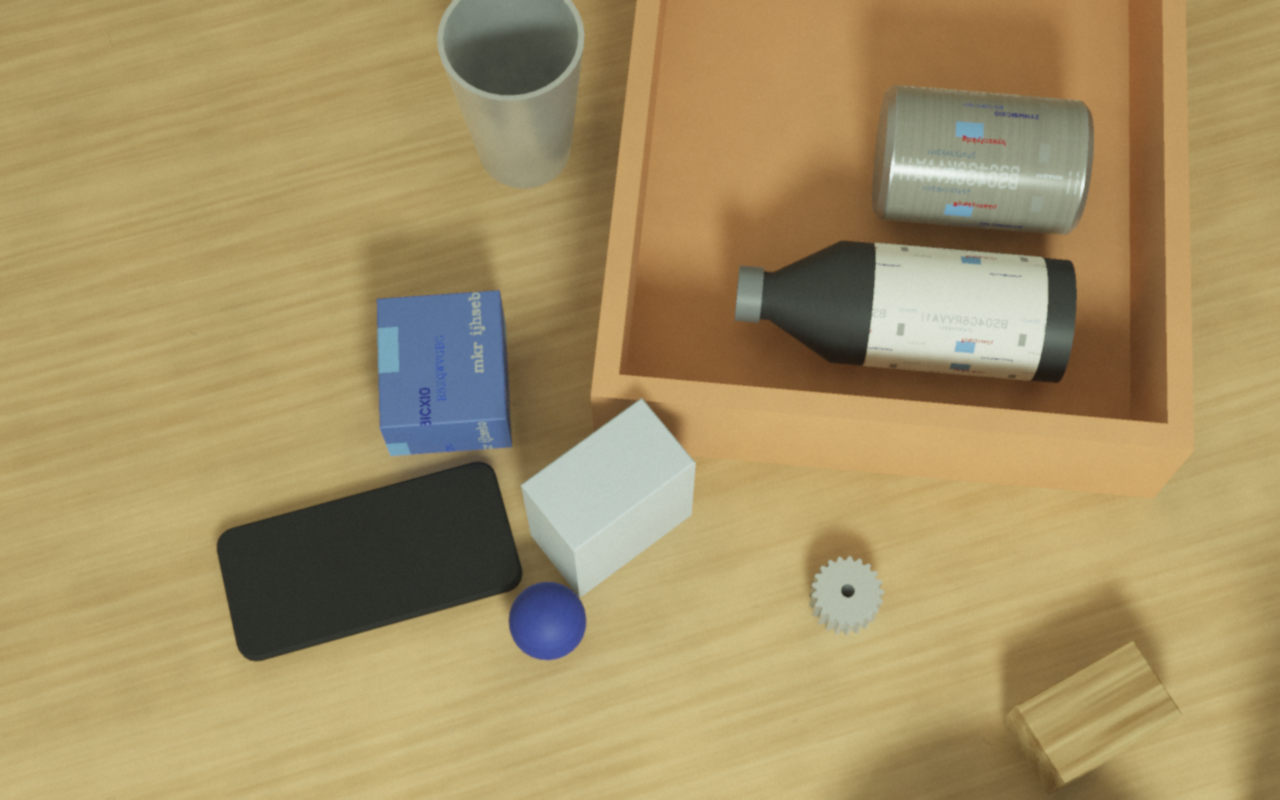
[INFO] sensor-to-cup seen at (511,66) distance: 99 centimeters
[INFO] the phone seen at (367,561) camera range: 92 centimeters
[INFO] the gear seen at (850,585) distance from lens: 91 centimeters
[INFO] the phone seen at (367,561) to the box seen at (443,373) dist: 11 centimeters
